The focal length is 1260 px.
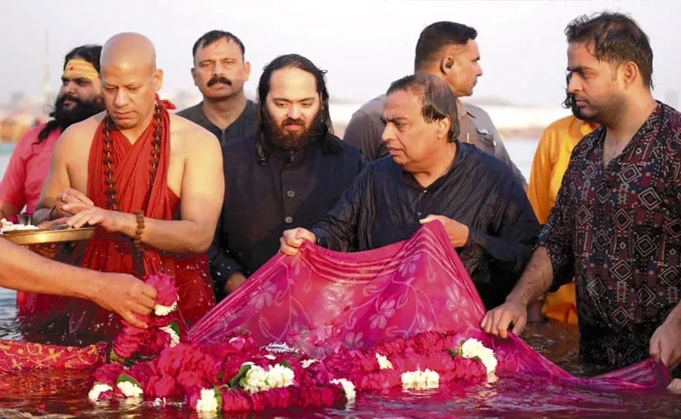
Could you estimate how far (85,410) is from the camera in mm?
5113

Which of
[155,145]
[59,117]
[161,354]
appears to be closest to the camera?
[161,354]

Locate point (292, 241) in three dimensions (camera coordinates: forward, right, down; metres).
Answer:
(6.13, -0.23, 0.16)

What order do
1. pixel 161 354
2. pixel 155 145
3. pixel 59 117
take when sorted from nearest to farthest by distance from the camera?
pixel 161 354 < pixel 155 145 < pixel 59 117

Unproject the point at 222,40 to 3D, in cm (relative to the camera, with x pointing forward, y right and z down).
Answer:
(920, -87, -123)

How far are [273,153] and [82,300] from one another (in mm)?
1431

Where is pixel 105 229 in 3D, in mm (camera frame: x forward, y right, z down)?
(6219, -1160, 98)

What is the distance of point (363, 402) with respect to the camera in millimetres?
5281

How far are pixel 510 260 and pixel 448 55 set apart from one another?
2960mm

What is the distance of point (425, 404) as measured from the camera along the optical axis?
5242mm

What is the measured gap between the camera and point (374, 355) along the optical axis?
18.3 ft

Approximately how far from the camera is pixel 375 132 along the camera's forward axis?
27.2 ft

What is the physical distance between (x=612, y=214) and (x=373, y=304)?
1198 millimetres

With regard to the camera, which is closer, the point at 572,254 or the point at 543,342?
the point at 572,254

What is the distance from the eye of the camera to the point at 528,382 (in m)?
5.55

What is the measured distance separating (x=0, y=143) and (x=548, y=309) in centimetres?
2561

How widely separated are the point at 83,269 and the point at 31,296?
3083 mm

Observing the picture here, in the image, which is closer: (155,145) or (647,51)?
(647,51)

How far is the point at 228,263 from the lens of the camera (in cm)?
723

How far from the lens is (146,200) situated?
666cm

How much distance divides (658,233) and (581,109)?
65 cm

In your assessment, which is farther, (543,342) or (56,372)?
(543,342)

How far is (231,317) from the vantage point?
609 centimetres
